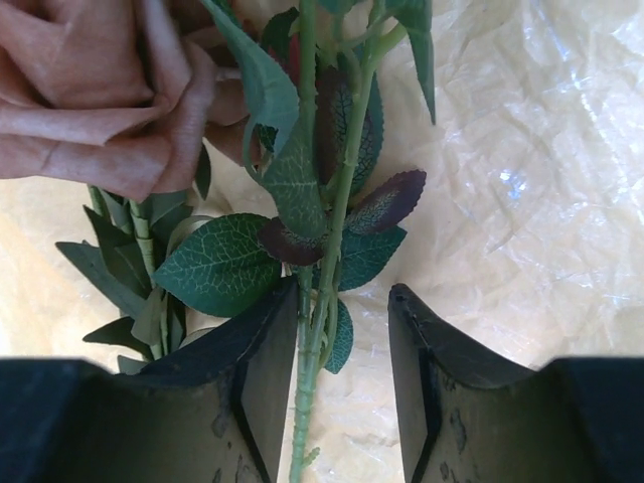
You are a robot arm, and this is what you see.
The brownish rose at <71, 81> lies at a distance from the spot at pixel <393, 306> of about 0.095 m.
The camera sees the spot at pixel <310, 54> at a depth of 0.104 m.
From the camera's viewpoint, the farther of the brownish rose at <71, 81> and the spot at pixel <391, 165> is the spot at pixel <391, 165>.
The spot at pixel <615, 33> is at a depth of 0.110 m.
The range from the camera to the spot at pixel <393, 306> is 0.127 m.
